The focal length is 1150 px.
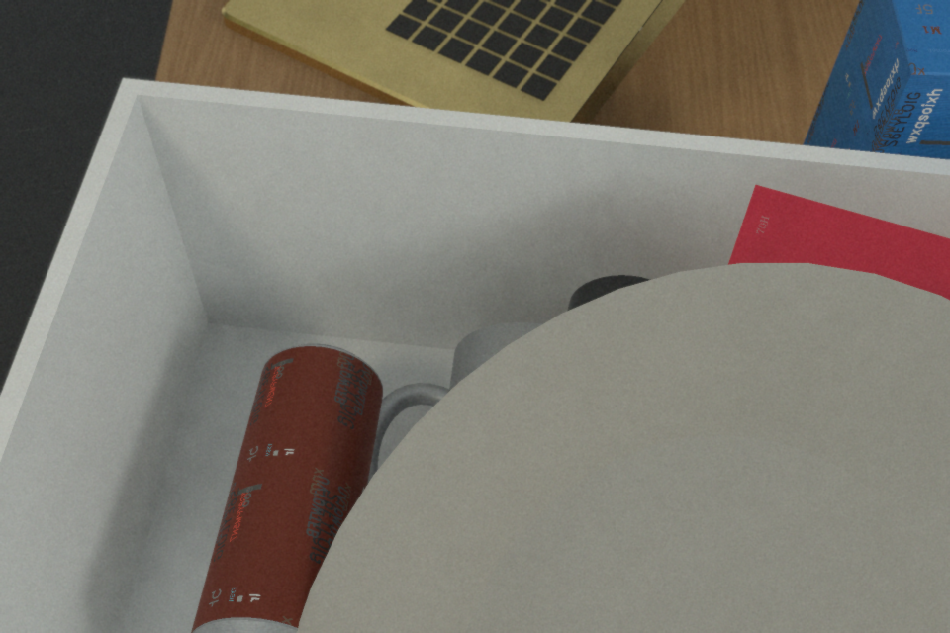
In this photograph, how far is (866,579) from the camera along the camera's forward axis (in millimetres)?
324

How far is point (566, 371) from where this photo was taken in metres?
0.413

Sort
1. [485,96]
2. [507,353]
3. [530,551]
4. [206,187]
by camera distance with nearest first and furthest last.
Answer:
[530,551], [507,353], [206,187], [485,96]

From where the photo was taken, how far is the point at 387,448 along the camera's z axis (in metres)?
0.556

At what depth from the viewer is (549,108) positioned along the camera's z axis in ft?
2.195

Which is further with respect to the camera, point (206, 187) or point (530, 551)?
point (206, 187)

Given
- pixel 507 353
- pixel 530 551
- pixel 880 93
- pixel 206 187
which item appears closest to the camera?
pixel 530 551

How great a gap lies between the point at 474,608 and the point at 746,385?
0.388ft

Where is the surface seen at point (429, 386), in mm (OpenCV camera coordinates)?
(-20, 32, 521)

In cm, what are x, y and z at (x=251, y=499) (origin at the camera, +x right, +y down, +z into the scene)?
(-8.4, 6.9, 43.0)

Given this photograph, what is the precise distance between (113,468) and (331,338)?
0.488 feet

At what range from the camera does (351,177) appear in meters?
0.481

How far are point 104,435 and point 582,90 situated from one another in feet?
1.165

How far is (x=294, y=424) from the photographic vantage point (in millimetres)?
450

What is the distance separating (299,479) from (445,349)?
0.168m

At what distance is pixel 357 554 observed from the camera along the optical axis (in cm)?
40.8

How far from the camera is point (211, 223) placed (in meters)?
0.519

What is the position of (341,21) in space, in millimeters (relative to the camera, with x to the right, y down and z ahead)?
(-82, -181, 704)

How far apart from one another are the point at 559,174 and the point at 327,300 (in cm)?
15.2

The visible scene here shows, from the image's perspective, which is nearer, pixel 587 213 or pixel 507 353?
pixel 507 353

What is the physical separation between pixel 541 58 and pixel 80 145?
3.767 ft

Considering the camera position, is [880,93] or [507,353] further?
[880,93]

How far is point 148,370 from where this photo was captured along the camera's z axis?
50.4 centimetres
